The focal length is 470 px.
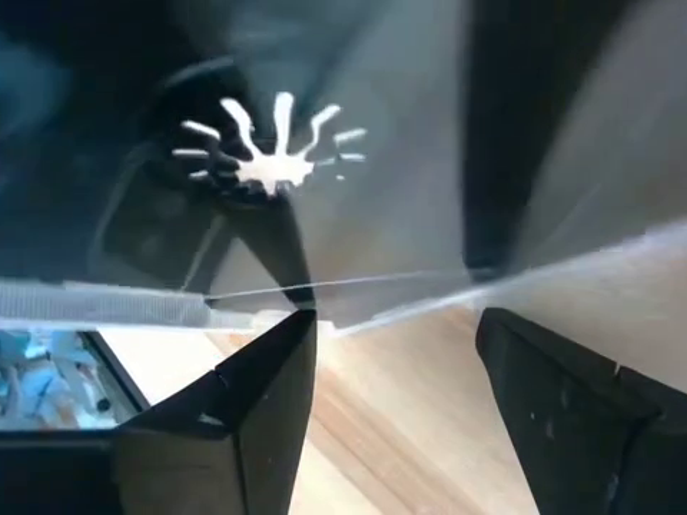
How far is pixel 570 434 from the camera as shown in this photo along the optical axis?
2.76 inches

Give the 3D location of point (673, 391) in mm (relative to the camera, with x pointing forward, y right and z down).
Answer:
(63, 47, 19)

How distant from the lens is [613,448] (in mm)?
60

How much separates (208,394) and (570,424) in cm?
5.5

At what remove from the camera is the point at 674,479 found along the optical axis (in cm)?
5.0

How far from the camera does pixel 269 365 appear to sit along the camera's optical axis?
0.08 meters

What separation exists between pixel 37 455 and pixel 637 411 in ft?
0.21

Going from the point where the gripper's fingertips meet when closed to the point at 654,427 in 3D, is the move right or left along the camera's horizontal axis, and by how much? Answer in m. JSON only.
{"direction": "right", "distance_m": 0.021}

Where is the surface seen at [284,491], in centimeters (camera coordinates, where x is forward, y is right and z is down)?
(7.9, -1.0, 3.9)

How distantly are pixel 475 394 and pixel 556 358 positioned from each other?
0.05 metres

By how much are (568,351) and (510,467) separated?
0.05 meters

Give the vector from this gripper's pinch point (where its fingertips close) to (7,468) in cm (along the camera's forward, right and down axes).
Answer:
(-7.3, -4.1, -0.3)

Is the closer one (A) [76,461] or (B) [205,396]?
(A) [76,461]

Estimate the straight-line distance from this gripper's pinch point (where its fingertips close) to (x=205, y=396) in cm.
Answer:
5.5

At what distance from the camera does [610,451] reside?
6.1 cm

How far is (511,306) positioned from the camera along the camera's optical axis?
10.6cm

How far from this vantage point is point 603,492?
0.205 ft

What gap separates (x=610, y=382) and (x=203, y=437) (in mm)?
57

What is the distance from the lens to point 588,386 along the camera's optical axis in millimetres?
66

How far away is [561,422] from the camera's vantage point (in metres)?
0.07

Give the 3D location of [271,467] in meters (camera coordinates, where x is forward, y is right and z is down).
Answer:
(0.072, -0.011, 0.032)

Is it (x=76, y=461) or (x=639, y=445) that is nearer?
(x=76, y=461)
